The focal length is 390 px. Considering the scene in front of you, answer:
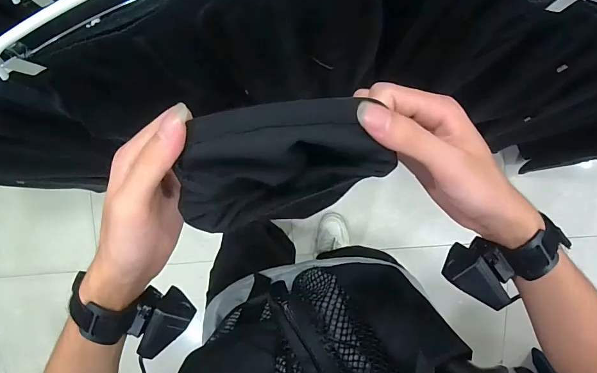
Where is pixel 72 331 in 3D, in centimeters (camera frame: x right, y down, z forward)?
(-17.6, 10.5, 25.2)

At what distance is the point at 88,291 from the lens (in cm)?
24.8

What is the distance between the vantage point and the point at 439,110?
0.794ft

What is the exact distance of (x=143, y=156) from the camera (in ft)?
0.696

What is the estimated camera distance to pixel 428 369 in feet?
0.848

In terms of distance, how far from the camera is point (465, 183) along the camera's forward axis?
23.2 centimetres

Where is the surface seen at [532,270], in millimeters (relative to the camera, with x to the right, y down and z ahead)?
(181, 56, 260)

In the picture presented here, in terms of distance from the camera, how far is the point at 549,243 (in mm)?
247

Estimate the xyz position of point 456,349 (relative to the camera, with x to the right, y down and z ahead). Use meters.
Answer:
(0.144, 0.141, 0.311)

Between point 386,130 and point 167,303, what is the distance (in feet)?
0.670

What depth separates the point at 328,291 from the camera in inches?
13.85

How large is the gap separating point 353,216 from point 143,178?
1156mm

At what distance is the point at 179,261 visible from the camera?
4.366 feet

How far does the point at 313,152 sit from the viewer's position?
258 millimetres
